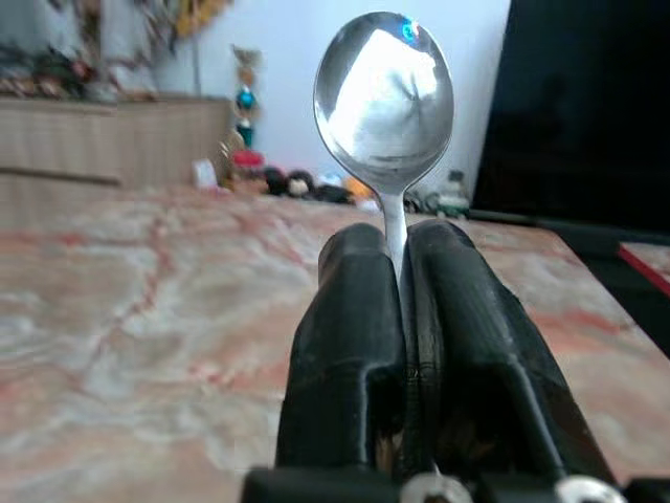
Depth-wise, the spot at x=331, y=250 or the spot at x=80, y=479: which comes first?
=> The spot at x=331, y=250
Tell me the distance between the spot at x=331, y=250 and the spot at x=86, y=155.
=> 108.2 centimetres
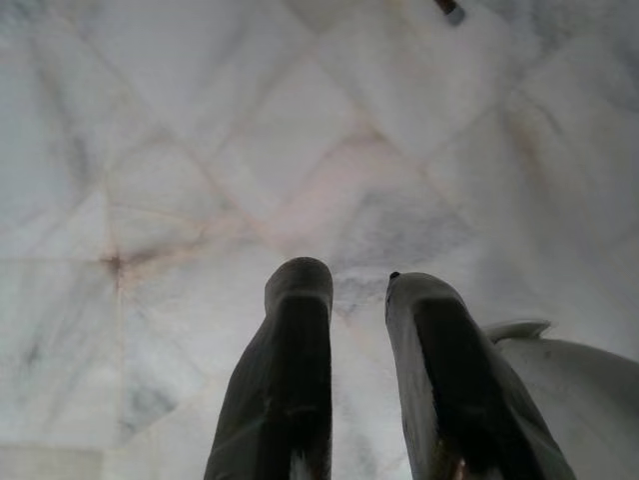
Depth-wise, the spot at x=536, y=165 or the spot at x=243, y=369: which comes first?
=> The spot at x=243, y=369
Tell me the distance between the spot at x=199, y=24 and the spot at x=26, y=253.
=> 53.3 centimetres
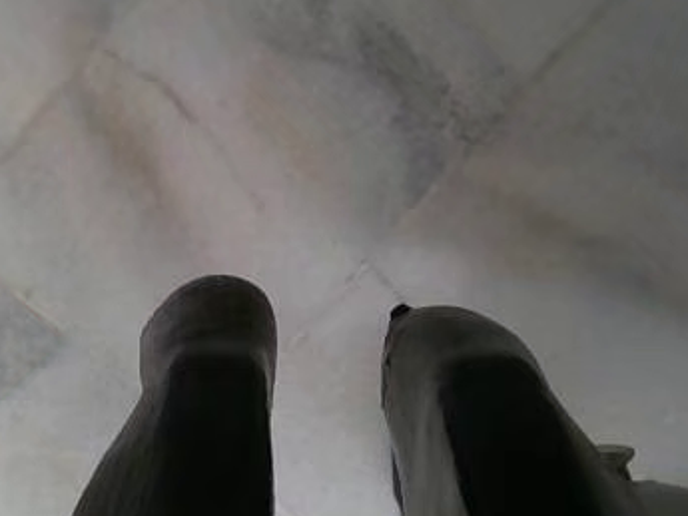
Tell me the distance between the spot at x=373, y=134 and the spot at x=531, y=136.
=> 12.1 centimetres
